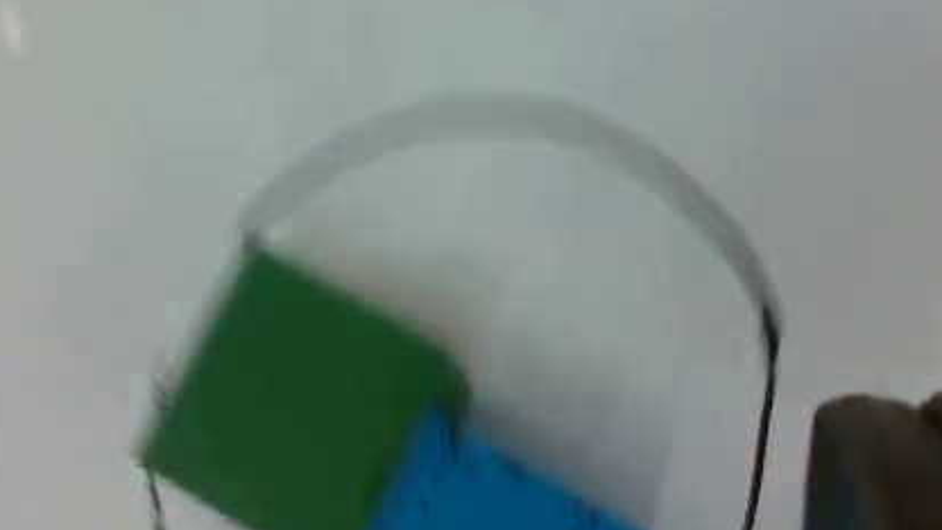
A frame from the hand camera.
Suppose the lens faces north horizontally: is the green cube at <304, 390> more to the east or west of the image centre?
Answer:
west
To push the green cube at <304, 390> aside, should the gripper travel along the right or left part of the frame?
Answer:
left
